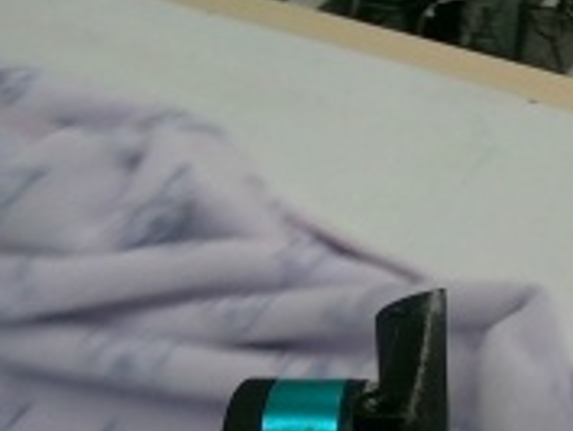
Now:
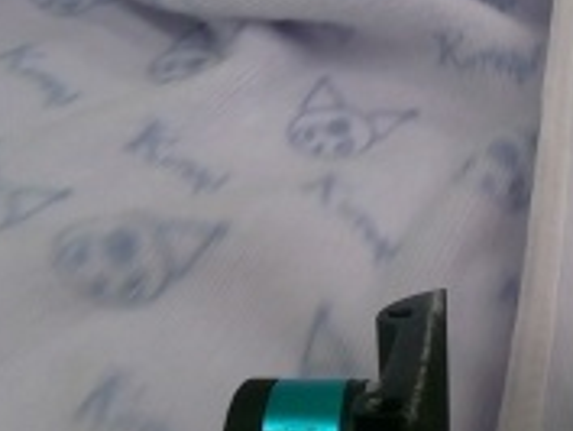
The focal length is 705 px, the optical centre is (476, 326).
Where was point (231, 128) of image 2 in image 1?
out of view
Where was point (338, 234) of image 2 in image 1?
out of view
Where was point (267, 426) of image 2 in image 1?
on the gripper
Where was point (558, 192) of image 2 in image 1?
out of view
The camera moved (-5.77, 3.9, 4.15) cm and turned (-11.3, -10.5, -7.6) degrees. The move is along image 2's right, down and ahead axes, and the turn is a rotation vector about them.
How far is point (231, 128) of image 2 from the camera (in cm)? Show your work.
Same point in image 1: out of view, so can't triangulate
Depth ≈ 16.3 cm
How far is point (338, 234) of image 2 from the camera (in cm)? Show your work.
Same point in image 1: out of view, so can't triangulate
Depth ≈ 13.8 cm
